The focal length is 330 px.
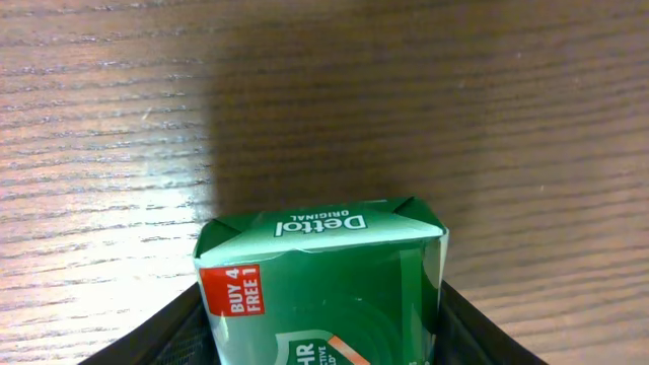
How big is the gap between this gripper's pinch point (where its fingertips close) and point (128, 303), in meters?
0.057

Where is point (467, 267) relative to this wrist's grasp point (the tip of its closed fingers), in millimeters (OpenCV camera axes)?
(46, -8, 7)

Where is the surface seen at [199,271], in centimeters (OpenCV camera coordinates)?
(-2.5, 1.8, 6.6)

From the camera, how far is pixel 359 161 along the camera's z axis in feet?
0.290

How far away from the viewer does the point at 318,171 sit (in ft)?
0.290

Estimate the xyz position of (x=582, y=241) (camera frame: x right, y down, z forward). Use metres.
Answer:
(0.082, 0.019, 0.102)

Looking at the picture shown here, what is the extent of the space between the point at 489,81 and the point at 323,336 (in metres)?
0.074

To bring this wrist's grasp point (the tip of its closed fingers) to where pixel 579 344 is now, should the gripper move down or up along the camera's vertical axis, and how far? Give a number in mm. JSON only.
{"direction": "down", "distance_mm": 23}

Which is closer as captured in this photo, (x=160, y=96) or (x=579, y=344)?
(x=160, y=96)

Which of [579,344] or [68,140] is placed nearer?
[68,140]

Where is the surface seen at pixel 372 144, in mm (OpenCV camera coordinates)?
(14, -10, 87)

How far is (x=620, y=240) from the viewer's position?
103mm

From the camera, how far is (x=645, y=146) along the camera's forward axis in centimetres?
9.4

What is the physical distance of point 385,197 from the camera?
0.303 ft

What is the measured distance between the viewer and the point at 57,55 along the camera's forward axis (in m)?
0.075

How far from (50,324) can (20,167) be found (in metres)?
0.049

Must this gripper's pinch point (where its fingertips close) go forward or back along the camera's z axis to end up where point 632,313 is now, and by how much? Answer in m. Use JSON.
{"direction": "forward", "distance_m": 0.018}

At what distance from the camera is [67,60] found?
7.6cm

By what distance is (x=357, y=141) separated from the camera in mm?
87

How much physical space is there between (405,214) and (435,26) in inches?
1.82

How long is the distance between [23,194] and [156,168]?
3.5cm

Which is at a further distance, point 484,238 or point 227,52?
point 484,238

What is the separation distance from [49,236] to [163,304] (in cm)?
3.6

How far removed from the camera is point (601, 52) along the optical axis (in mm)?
84
